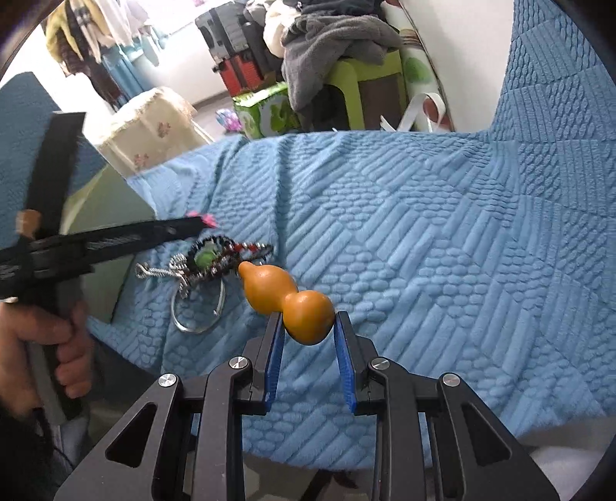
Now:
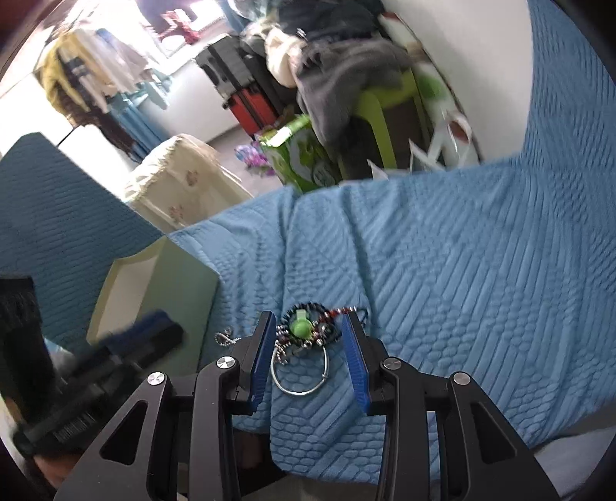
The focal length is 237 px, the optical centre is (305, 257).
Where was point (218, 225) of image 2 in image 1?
[168, 169]
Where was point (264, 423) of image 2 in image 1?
[156, 361]
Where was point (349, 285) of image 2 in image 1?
[264, 223]
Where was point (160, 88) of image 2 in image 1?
[156, 45]
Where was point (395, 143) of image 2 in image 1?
[367, 118]
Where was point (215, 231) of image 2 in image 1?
[165, 174]
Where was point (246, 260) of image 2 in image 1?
[181, 198]
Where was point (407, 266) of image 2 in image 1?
[330, 210]
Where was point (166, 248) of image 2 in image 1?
[105, 177]
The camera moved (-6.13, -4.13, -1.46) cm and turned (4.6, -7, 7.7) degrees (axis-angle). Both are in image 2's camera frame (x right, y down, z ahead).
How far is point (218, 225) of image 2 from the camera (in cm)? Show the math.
Same point in image 1: (168, 169)
Lens distortion: too large to triangulate
Estimated depth ≈ 42.7 cm
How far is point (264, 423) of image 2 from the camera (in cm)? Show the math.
Same point in image 1: (156, 361)
Lens distortion: too large to triangulate
Estimated depth ≈ 19.9 cm
